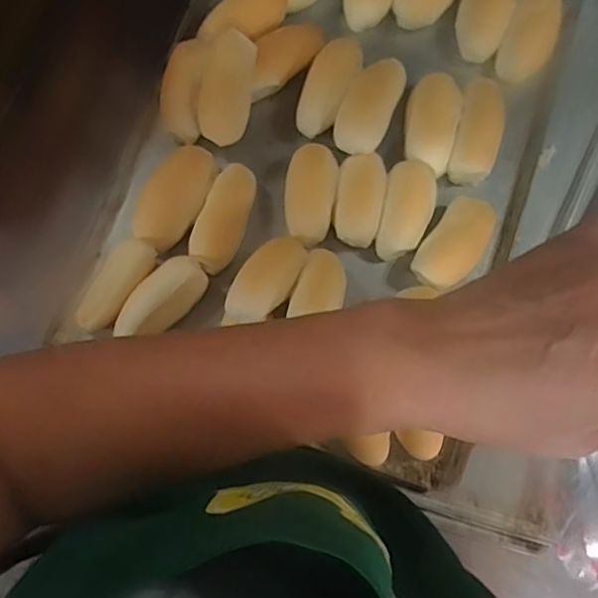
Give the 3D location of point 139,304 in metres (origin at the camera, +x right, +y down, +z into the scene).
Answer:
(-0.118, 0.004, 0.433)

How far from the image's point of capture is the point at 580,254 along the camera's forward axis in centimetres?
21.5

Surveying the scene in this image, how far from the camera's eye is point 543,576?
0.435 metres

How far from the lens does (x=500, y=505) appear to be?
0.444 m

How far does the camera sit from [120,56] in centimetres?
67.8

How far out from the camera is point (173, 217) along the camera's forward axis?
1.494 ft

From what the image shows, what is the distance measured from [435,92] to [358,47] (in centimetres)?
7.8

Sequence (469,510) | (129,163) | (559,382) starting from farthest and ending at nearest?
1. (129,163)
2. (469,510)
3. (559,382)

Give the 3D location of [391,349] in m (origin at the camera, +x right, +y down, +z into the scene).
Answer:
(0.035, 0.019, 0.221)

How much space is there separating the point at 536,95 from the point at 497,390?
379 mm

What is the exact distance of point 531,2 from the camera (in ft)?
1.596

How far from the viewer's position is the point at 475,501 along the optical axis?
0.444m

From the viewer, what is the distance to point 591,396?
0.191 m

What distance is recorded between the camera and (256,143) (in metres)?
0.492

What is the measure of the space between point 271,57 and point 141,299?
0.228 m

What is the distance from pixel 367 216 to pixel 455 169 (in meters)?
0.083

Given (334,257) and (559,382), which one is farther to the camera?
(334,257)

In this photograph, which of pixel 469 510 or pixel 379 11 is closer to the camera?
pixel 469 510

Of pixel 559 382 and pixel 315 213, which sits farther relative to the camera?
pixel 315 213

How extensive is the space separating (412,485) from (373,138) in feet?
0.888

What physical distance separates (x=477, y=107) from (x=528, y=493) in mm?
307

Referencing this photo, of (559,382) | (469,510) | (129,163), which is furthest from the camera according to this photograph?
(129,163)

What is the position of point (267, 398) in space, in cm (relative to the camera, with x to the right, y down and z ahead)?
(-1.3, 4.0, 23.6)
